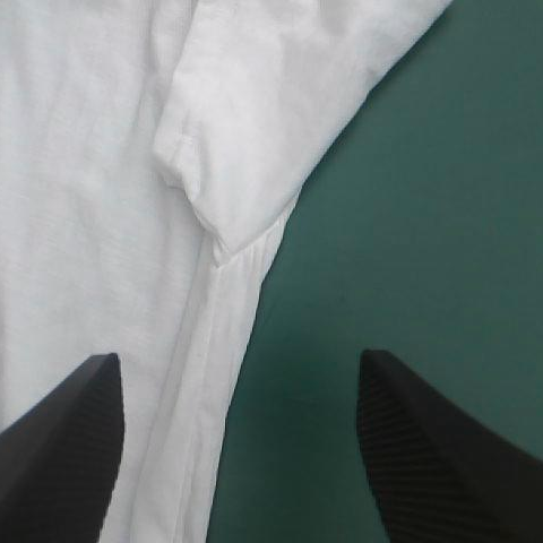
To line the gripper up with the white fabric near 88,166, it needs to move 80 millimetres left.
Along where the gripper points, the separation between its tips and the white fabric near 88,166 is 205 millimetres.
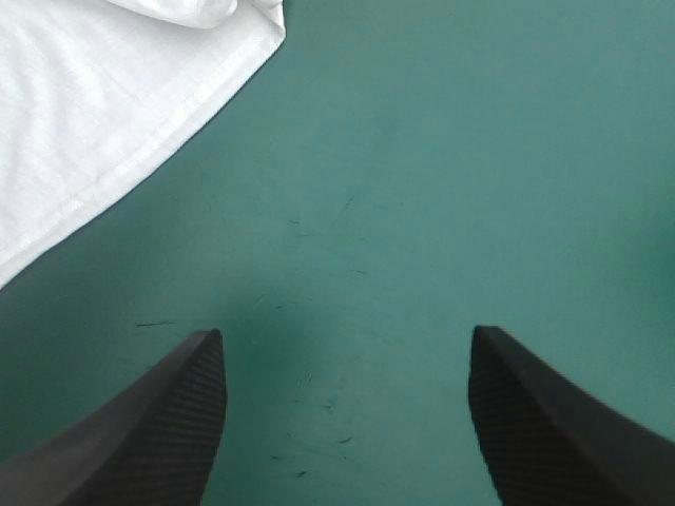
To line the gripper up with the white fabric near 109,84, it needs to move 147 millimetres left.
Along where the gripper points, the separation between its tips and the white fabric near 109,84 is 242 millimetres.
